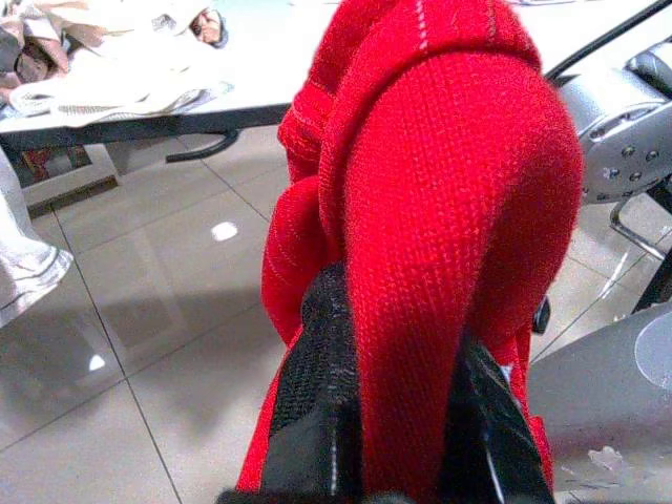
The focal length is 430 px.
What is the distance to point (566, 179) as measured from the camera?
63 millimetres

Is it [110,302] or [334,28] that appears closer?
[334,28]

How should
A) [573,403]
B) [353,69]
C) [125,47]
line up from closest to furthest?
[353,69] < [573,403] < [125,47]

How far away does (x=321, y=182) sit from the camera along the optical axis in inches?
2.97

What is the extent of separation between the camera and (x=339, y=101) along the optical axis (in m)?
0.07

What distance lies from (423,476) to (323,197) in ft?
0.15

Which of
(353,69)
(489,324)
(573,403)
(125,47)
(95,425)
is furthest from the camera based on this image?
(95,425)

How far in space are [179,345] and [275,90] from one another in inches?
30.42

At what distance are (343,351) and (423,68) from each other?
0.133 ft

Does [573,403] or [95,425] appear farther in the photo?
[95,425]

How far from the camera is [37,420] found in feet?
2.85

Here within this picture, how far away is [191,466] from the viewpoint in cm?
81.2

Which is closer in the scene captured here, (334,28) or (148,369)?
(334,28)

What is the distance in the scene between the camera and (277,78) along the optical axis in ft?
1.30

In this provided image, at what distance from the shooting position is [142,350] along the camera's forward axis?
973 mm

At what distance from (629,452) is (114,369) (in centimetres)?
96.8

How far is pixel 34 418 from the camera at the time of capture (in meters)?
0.87

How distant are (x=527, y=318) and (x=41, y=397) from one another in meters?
1.09

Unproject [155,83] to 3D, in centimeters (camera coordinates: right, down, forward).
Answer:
(-15.7, -14.5, 35.8)

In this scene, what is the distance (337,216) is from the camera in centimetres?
7.6

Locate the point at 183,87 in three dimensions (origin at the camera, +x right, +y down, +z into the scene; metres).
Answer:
(-0.132, -0.140, 0.354)

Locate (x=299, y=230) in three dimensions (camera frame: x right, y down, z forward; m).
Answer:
(-0.010, -0.006, 0.101)

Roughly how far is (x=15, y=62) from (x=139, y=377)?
73.5 centimetres
